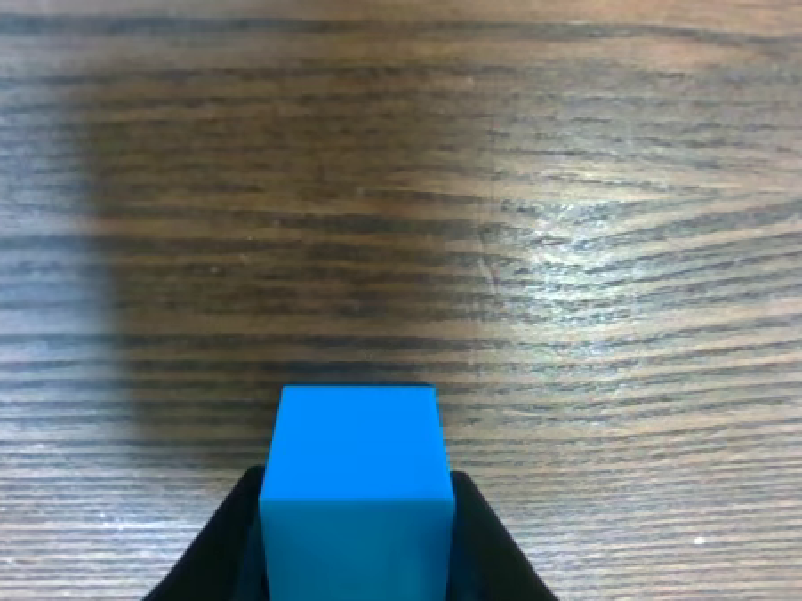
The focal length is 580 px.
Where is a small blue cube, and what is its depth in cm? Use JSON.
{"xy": [354, 500], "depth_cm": 7.6}
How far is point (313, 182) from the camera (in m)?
0.083
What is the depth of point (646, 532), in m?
0.115
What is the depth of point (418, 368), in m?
0.097
